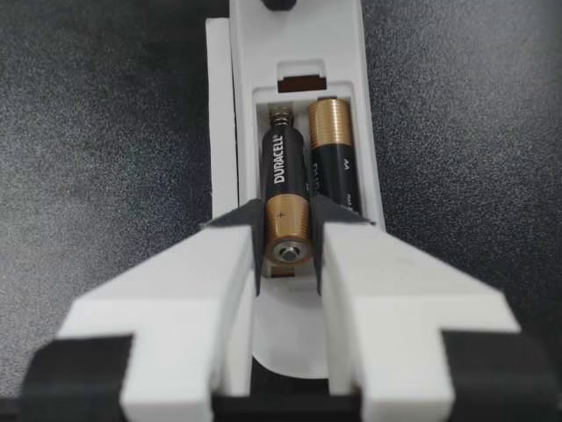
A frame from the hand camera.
The distance separating the coil spring at 279,111 and point 69,156 is roughly 78 mm.
Point 160,115 appears at a camera distance of 204 mm.
Seen from the camera, of point 97,317 and point 69,156 the further one is point 69,156.
